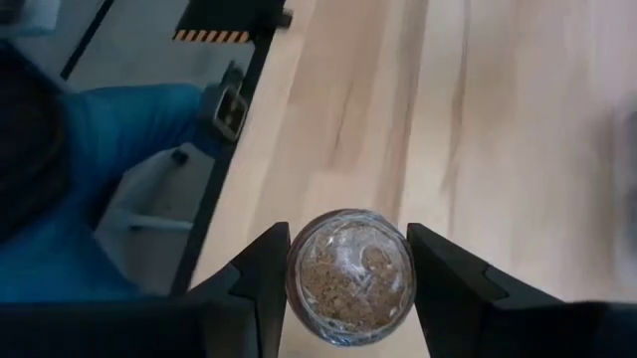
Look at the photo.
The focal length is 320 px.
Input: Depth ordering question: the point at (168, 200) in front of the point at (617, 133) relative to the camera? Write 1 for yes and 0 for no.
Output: 0
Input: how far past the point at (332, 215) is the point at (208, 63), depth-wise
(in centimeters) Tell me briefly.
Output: 143.2 cm behind.
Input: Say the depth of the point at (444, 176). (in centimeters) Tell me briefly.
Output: About 30.0 cm from the camera.
